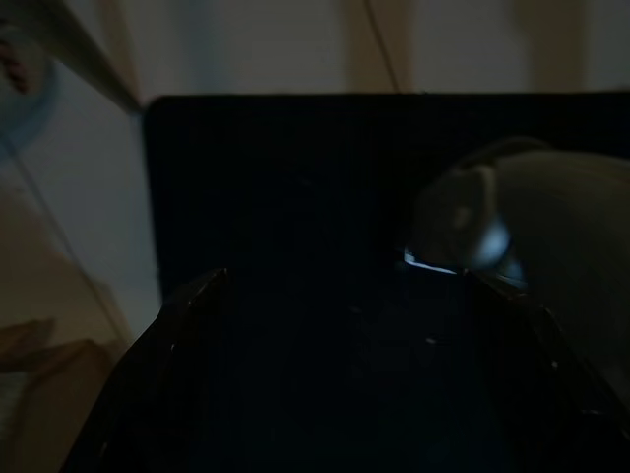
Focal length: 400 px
Estimate the distance between the camera and the point at (595, 53). [cm] A rough figure will do.
About 50 cm.

Estimate the distance between the camera and the point at (61, 277). [cm] A rough figure will do.
About 58 cm.

Estimate the distance between the camera and the point at (614, 75). [cm] A rough figure will do.
About 51 cm.

Estimate the distance between the camera and the point at (65, 213). [cm] A rough figure will do.
About 56 cm.

